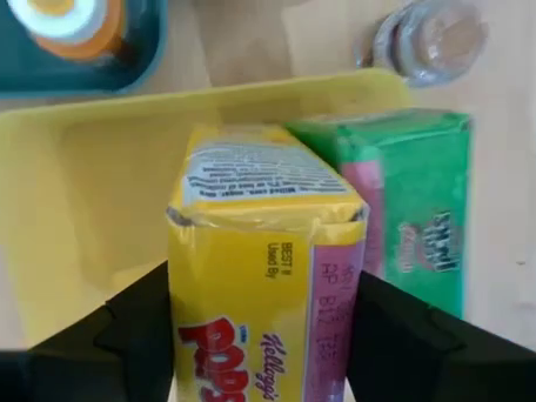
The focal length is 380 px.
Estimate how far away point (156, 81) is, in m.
0.217
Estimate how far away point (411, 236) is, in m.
0.115
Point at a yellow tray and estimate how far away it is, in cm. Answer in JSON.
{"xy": [79, 160], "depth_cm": 22.4}
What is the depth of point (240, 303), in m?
0.077
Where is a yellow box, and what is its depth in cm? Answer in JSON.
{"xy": [267, 215], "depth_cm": 7.2}
